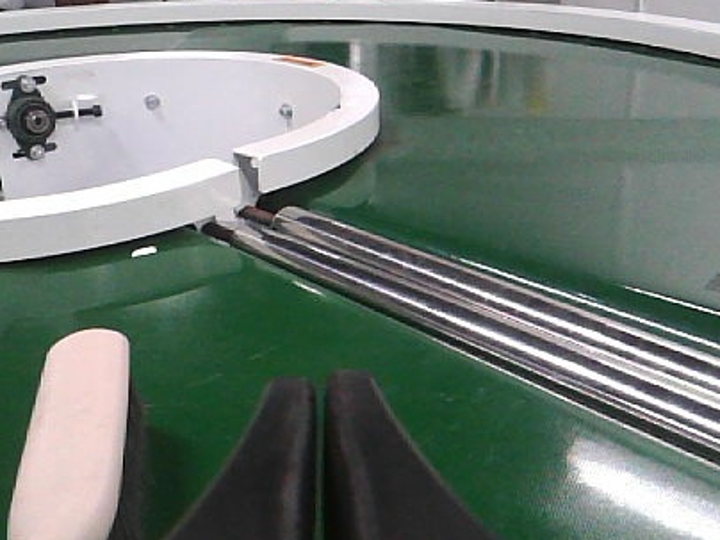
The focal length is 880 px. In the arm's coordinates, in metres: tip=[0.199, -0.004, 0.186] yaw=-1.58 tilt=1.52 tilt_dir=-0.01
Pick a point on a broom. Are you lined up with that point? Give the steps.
Broom: pixel (72, 482)
Going straight down, the gripper lands at: (311, 437)
Offset right in the picture ~ -0.084 m
Offset up in the picture ~ 0.144 m (measured parallel to the ground, though from here the point appears below the landing spot)
Picture right, in the arm's axes = (cos(yaw), sin(yaw)) = (cos(-1.58), sin(-1.58)) = (-0.009, -1.000)
Picture up, in the arm's axes = (-sin(yaw), cos(yaw)) = (1.000, -0.009)
Move = offset right * picture right + offset up * picture up = -0.084 * (-0.009, -1.000) + 0.144 * (1.000, -0.009) = (0.145, 0.083) m
New position = tip + move = (0.199, -0.004) + (0.145, 0.083) = (0.344, 0.079) m
Length of the move = sqrt(0.145**2 + 0.083**2) = 0.167 m
Lined up (within 0.02 m)? 0.167 >= 0.02, so no
